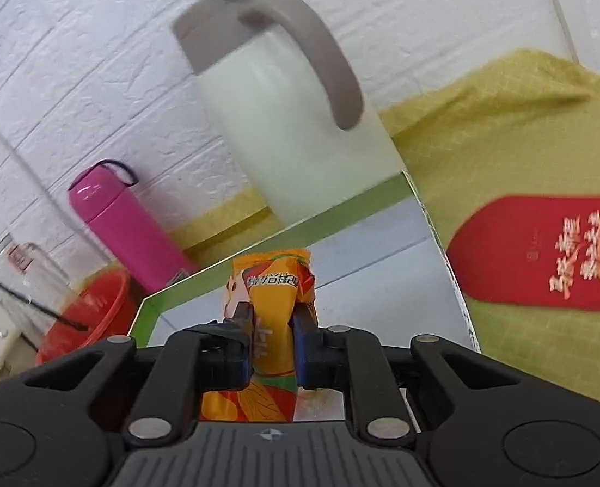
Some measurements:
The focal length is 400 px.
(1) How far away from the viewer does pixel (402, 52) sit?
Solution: 0.365 meters
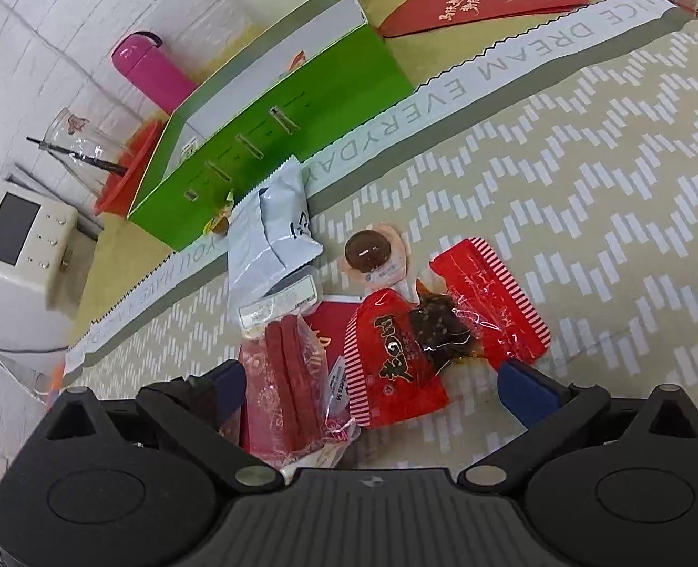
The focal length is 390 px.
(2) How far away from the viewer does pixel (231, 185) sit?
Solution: 0.314 meters
